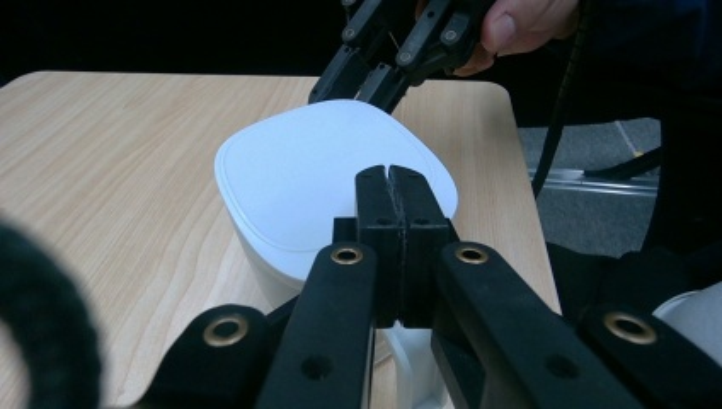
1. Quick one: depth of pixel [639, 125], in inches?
55.3 inches
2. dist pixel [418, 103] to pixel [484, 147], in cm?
9.5 centimetres
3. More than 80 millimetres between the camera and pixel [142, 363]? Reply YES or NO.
YES
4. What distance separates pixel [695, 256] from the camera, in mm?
318 millimetres
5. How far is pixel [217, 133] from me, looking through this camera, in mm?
361 millimetres
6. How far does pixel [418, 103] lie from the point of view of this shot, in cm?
38.6 centimetres
